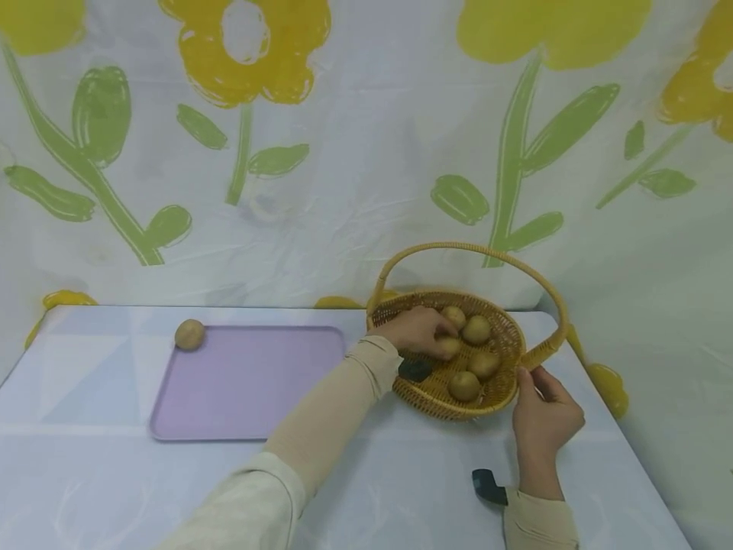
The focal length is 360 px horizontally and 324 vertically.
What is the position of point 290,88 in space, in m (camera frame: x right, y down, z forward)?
(-0.092, -0.252, 0.426)

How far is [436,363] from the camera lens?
2.140 ft

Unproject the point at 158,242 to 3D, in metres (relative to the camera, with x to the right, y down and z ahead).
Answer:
(-0.346, -0.060, 0.560)

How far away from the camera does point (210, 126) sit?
0.445m

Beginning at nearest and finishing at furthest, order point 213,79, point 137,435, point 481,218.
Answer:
point 213,79 < point 137,435 < point 481,218

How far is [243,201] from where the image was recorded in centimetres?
53.6

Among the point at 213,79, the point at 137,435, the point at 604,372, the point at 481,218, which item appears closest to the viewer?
the point at 213,79

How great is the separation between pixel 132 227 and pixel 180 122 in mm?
213

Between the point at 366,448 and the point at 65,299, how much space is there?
2.034ft

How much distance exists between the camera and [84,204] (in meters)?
0.494

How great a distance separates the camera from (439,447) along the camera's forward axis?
0.548 metres

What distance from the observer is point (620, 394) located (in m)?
0.643

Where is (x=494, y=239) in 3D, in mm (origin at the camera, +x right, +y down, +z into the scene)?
(216, -67, 639)

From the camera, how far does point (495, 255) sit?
45.3 centimetres

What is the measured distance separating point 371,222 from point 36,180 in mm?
491

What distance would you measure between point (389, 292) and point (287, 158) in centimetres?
34.5

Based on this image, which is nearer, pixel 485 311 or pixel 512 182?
pixel 512 182

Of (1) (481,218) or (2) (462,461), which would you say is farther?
(1) (481,218)

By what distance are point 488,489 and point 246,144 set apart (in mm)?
610

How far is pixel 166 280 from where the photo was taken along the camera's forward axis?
624mm

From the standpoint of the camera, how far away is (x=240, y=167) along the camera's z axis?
0.495 meters

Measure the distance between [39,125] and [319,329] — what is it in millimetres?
534

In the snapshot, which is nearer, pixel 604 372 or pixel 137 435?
pixel 137 435
